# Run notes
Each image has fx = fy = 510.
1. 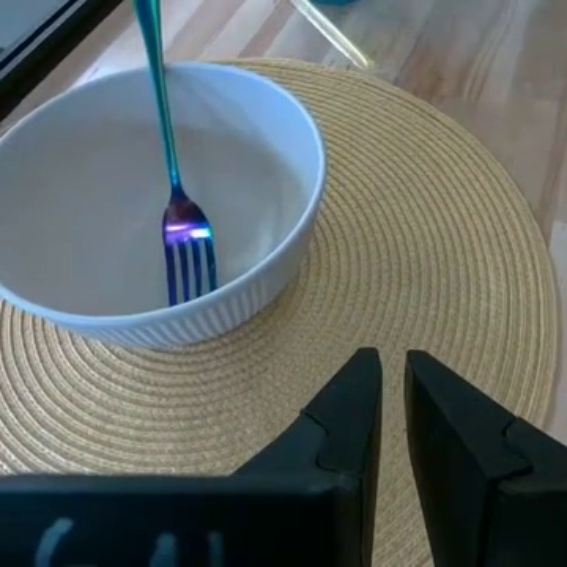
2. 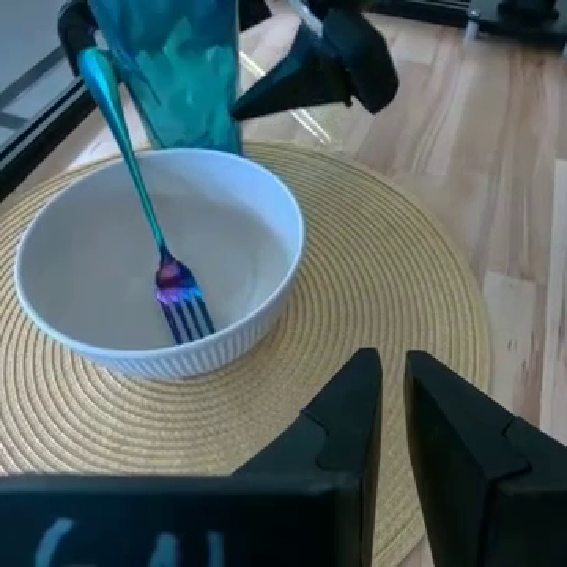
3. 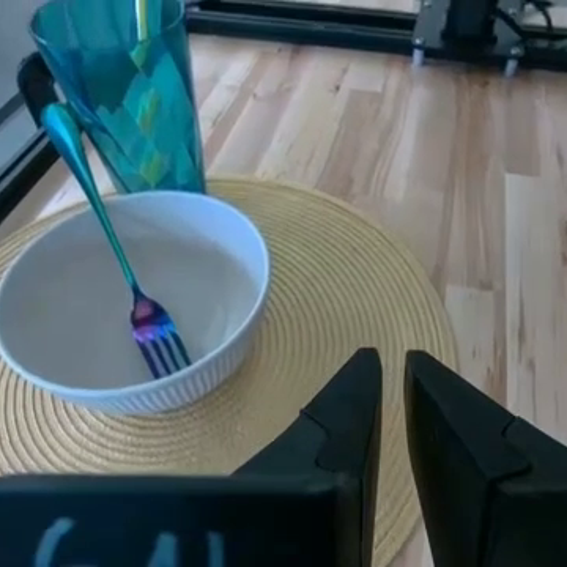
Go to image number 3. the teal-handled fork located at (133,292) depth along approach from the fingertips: 21 centimetres
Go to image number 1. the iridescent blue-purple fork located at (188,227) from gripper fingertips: 18 centimetres
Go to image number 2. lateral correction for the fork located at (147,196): left
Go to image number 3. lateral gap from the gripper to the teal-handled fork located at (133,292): 15 centimetres left
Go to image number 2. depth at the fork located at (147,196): 31 centimetres
